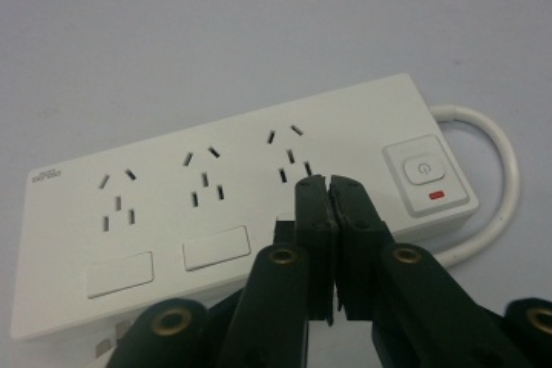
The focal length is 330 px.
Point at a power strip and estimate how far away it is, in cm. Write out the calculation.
Location: (152, 213)
Endpoints: (19, 262), (448, 147)
Size in pixels = √((448 - 19)² + (262 - 147)²) = 444 px
True size ≈ 21.1 cm
Distance from the camera = focal length × true size / size in pixels = 330 × 21.1 / 444 = 15.7 cm
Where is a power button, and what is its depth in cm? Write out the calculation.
Location: (425, 166)
Endpoints: (407, 174), (442, 164)
Size in pixels = √((442 - 407)² + (174 - 164)²) = 36 px
True size ≈ 1.8 cm
Distance from the camera = focal length × true size / size in pixels = 330 × 1.8 / 36 = 16.5 cm
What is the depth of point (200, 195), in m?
0.161
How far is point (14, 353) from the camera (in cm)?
16.0
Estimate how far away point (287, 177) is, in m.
0.162
